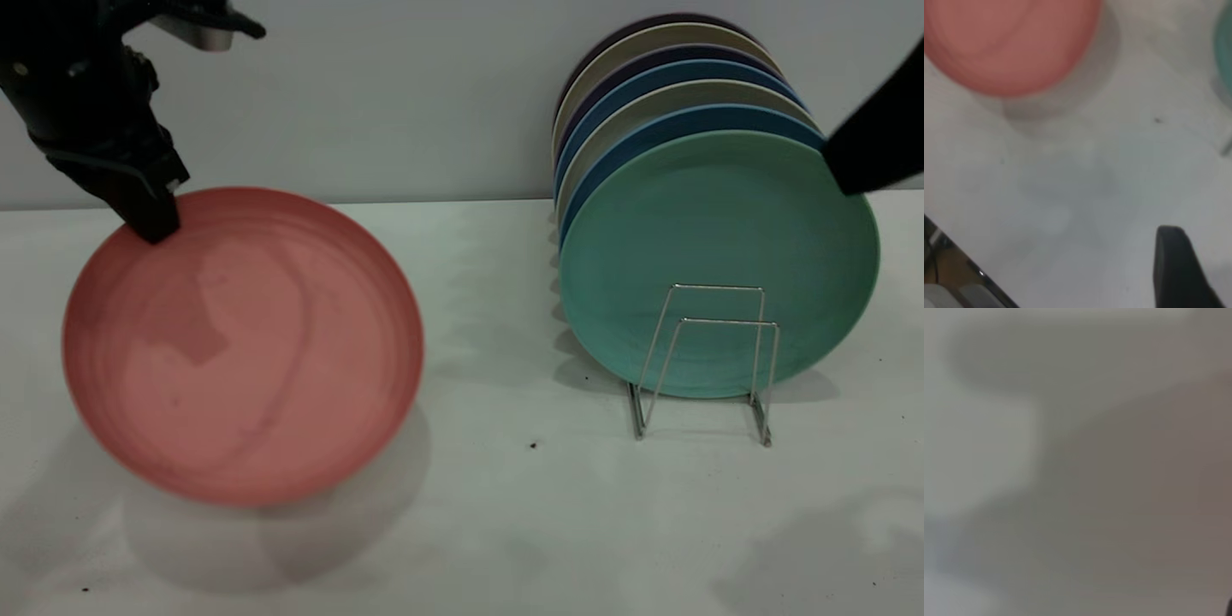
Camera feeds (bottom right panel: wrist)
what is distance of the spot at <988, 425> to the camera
Looks like 28.0 cm.
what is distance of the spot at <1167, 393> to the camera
Looks like 27.9 cm.
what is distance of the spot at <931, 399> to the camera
Looks like 27.8 cm.
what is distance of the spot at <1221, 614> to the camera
Looks like 12.2 cm.
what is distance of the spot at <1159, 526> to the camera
Looks like 28.5 cm.
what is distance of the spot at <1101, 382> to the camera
Looks like 27.8 cm.
